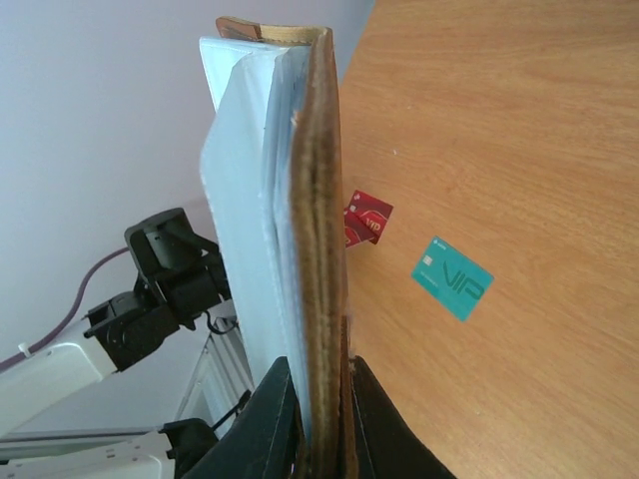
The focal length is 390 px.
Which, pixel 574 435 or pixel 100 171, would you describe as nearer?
pixel 574 435

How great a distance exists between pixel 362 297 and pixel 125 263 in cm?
42.7

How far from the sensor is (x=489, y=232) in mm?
379

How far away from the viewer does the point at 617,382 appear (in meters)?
0.274

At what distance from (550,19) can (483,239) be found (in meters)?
0.226

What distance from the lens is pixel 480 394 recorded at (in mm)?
348

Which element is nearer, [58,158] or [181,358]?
[58,158]

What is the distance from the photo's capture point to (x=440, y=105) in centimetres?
46.7

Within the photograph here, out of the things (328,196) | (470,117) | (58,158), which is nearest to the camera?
(328,196)

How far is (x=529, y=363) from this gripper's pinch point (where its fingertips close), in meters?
0.296

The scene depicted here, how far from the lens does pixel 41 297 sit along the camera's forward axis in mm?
632

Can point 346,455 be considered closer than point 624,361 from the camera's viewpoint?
Yes

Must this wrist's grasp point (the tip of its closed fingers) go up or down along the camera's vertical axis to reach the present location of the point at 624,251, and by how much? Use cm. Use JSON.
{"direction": "up", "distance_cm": 2.2}

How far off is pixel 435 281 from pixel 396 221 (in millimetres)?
98

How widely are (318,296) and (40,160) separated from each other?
64.9 centimetres

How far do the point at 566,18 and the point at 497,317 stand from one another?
290 millimetres

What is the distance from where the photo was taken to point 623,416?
0.879ft

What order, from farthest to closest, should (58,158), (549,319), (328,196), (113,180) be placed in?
(113,180) > (58,158) > (549,319) > (328,196)

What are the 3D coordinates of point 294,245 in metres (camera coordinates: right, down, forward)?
(-0.004, 0.001, 0.062)

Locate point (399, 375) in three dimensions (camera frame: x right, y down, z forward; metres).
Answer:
(0.090, 0.150, 0.423)

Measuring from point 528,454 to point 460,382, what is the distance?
0.250 feet

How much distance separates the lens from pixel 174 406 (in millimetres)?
843

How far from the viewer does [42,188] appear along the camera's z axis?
1.890ft

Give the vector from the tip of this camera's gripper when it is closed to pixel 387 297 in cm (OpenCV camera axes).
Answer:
(8.3, 3.8, 36.6)

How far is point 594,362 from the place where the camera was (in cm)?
28.8

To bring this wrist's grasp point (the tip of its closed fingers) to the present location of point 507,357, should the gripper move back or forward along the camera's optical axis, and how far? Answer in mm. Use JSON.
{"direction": "forward", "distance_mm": 242}

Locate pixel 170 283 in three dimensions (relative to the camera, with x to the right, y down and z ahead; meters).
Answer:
(-0.164, 0.053, 0.438)
